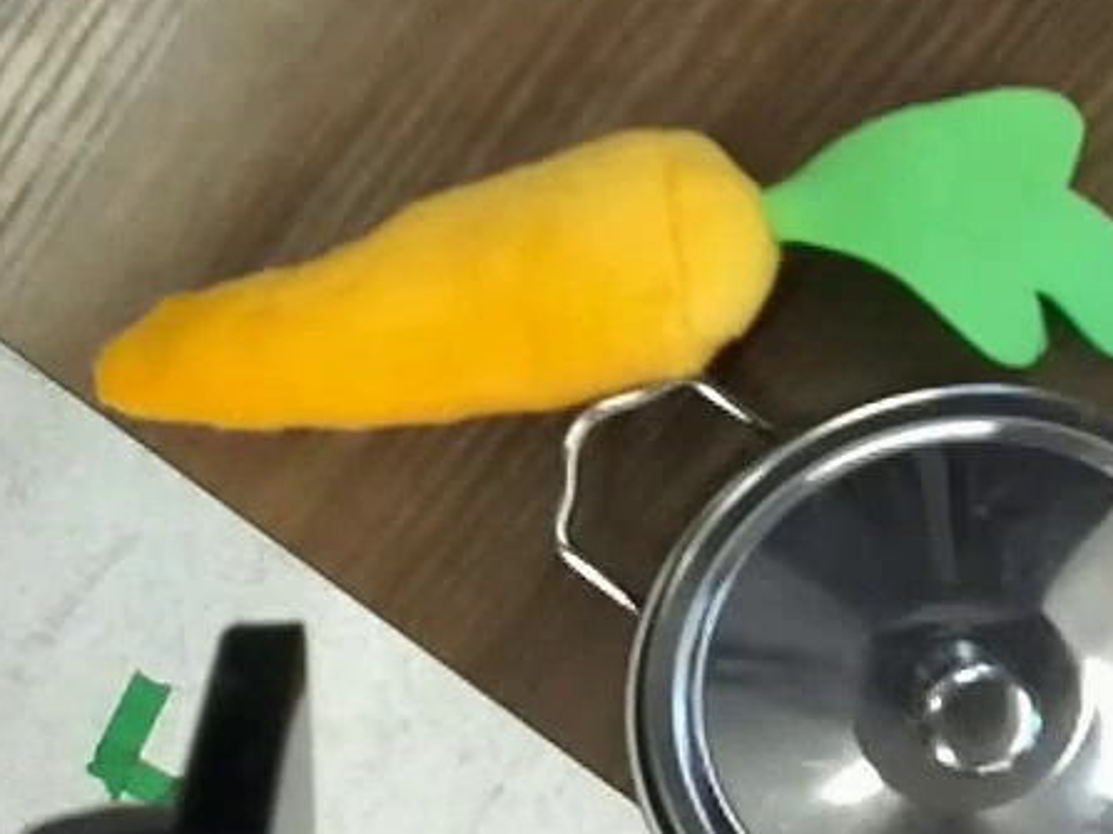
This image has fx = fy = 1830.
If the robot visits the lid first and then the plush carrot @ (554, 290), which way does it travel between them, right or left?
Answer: left
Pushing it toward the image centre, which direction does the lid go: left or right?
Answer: left
